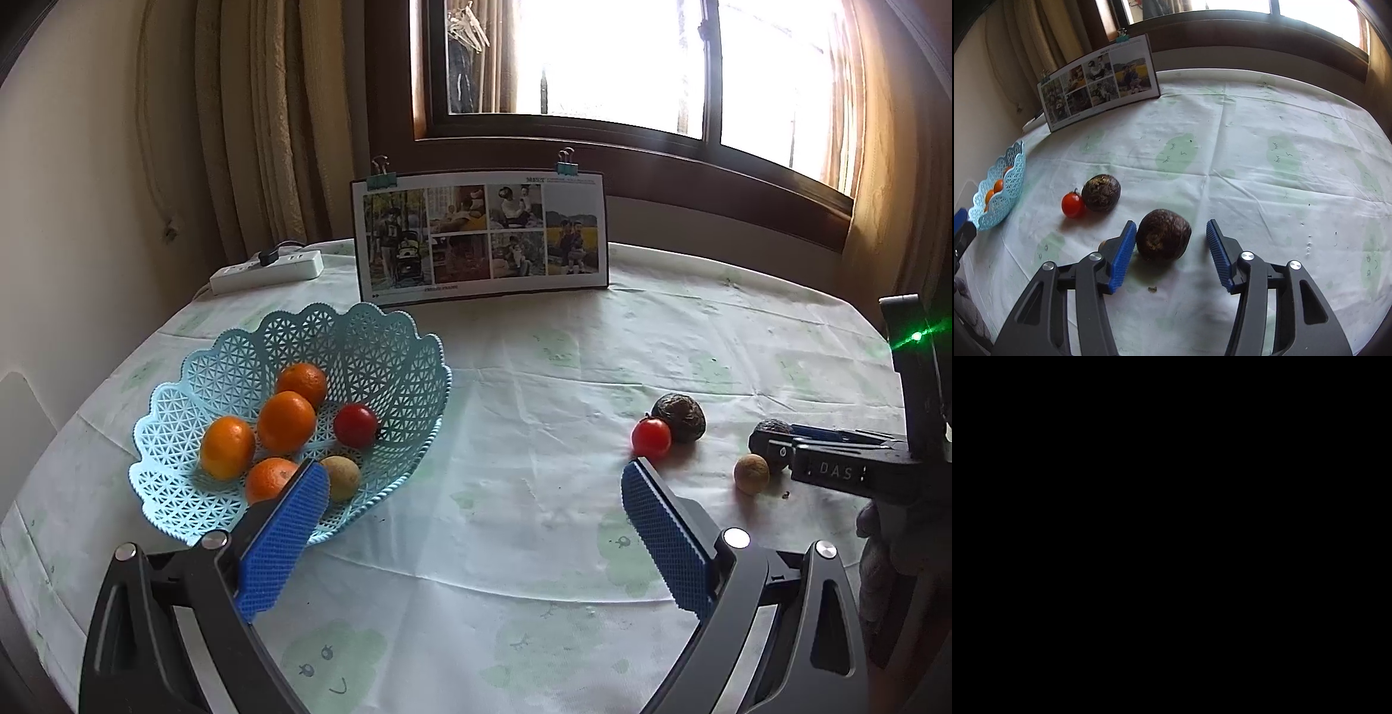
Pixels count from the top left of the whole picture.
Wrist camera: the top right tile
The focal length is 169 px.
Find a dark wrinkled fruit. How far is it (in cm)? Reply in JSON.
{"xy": [1163, 238], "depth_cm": 10.5}
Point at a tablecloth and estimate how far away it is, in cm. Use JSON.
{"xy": [1255, 165], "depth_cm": 15.5}
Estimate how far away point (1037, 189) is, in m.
0.205
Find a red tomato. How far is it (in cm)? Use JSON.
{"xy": [1072, 205], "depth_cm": 14.5}
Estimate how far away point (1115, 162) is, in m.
0.198
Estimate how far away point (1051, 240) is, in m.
0.141
